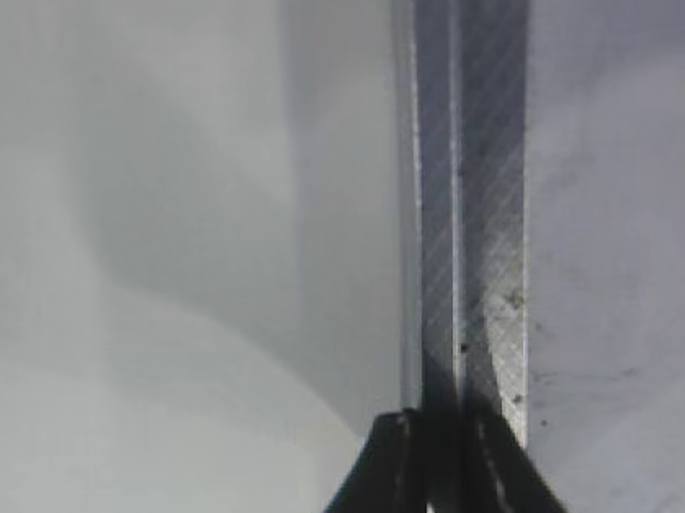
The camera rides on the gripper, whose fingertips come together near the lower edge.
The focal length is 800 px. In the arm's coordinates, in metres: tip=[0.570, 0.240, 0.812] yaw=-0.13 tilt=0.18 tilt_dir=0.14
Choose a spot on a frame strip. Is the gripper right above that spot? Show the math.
Frame strip: at (443, 423)
Spot straight below the gripper: (428, 446)
Offset right in the picture ≈ 0.001 m
Offset up in the picture ≈ 0.008 m
Picture right, in the arm's axes = (cos(yaw), sin(yaw)) = (cos(-0.13), sin(-0.13)) = (0.992, -0.130)
Picture up, in the arm's axes = (-sin(yaw), cos(yaw)) = (0.130, 0.992)
Move = offset right × picture right + offset up × picture up = 0.001 × (0.992, -0.130) + 0.008 × (0.130, 0.992) = (0.002, 0.008) m
Target = tip + move = (0.570, 0.240) + (0.002, 0.008) = (0.572, 0.248) m
Length of the move = √(0.002² + 0.008²) = 0.008 m
Lined up (within 0.02 m)? 0.008 < 0.02, so yes
